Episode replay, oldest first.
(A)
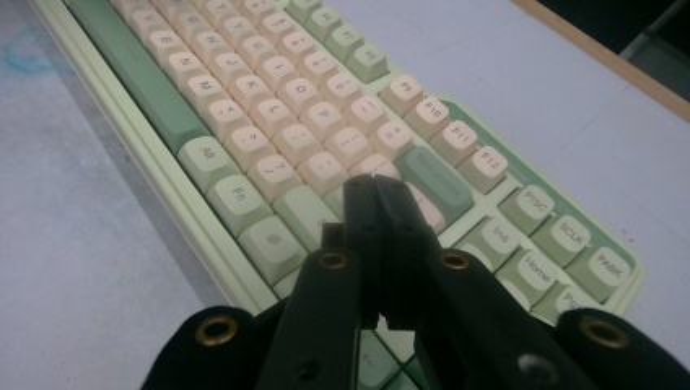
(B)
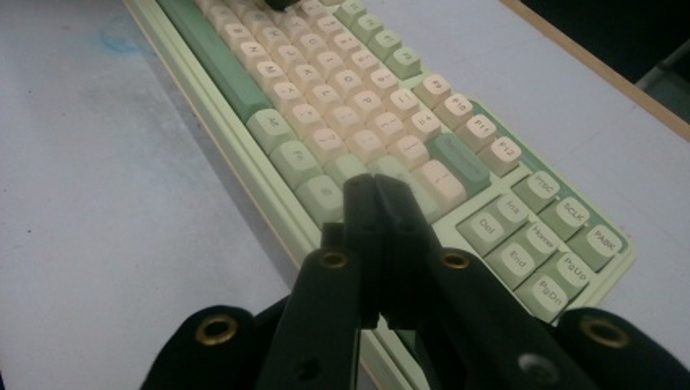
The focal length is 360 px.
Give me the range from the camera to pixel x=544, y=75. approximately 33.9 cm
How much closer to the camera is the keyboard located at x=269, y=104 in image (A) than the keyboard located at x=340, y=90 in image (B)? 3.7 cm
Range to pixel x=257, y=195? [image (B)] approximately 16.8 cm
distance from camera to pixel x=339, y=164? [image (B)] approximately 16.7 cm
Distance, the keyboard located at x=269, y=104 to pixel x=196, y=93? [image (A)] approximately 3.3 cm
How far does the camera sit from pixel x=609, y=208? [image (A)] approximately 22.5 cm
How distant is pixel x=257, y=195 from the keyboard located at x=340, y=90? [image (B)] approximately 7.9 cm
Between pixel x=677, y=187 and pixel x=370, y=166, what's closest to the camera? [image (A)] pixel x=370, y=166
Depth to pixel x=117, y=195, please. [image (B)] approximately 16.3 cm
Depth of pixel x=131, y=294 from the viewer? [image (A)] approximately 13.5 cm
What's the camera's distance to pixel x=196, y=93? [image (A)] approximately 15.9 cm
